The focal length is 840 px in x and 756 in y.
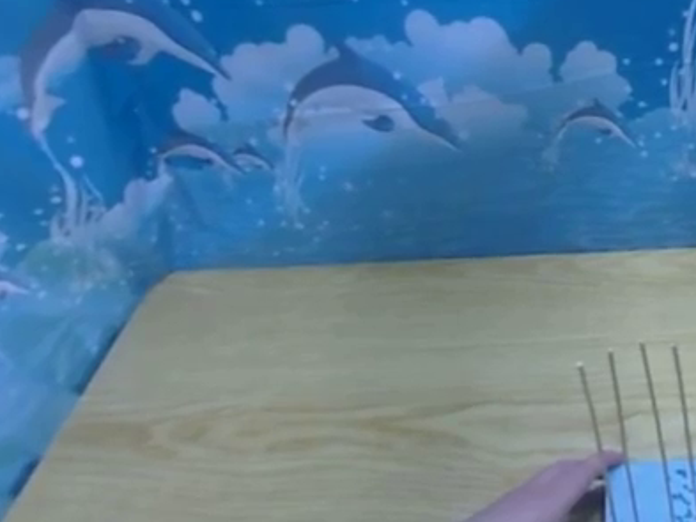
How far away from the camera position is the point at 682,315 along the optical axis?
2.203 ft

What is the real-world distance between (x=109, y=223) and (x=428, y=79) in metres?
0.30

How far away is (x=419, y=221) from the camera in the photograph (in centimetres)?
77.6

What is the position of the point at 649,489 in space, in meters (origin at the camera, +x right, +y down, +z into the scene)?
(0.186, 0.158, 0.522)

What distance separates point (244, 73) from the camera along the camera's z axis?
726mm

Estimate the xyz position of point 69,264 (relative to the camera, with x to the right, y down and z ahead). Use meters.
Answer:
(-0.224, -0.002, 0.787)

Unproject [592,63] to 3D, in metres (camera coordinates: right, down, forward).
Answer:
(0.185, -0.168, 0.617)

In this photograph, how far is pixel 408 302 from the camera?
76.8 centimetres

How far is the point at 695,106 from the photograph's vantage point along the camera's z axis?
0.62 m

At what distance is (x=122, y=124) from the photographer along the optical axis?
76.3cm

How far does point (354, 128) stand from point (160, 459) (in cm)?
31.7

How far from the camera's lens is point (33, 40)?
677 millimetres

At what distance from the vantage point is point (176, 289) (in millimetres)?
862

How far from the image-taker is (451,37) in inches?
24.67
